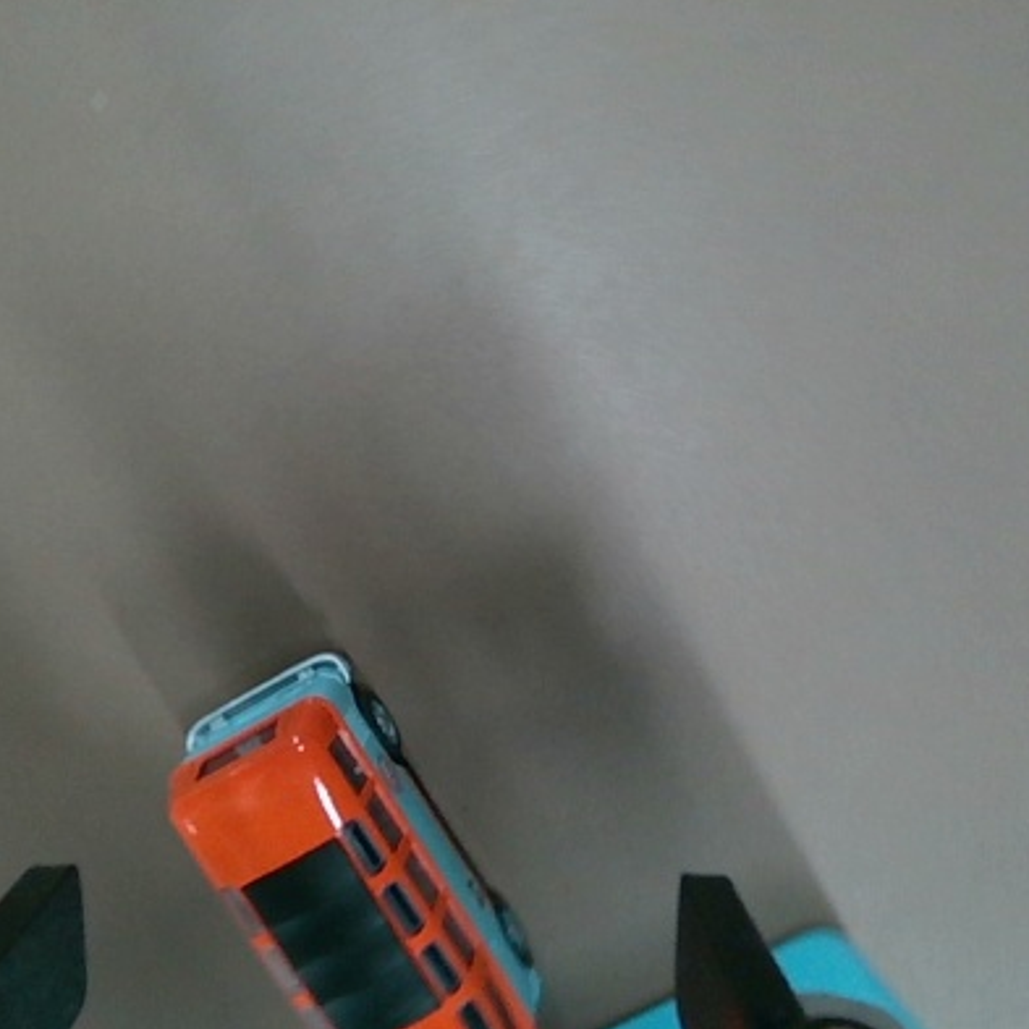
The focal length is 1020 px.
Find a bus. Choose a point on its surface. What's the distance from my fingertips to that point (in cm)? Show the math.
Where the fingertips would meet: at (390, 899), depth ≈ 16.4 cm
Bus: at (360, 941), depth ≈ 23.9 cm
Forward = object depth − fingertip depth = 23.9 − 16.4 = 7.5 cm
Right of the fingertips ≈ -1.2 cm
Down from the fingertips ≈ 3.7 cm
Straight-line distance = √(forward² + right² + down²) = √(7.5² + (-1.2)² + 3.7²) = 8.4 cm
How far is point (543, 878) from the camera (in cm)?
29.2
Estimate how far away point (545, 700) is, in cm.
28.3
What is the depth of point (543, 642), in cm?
28.0
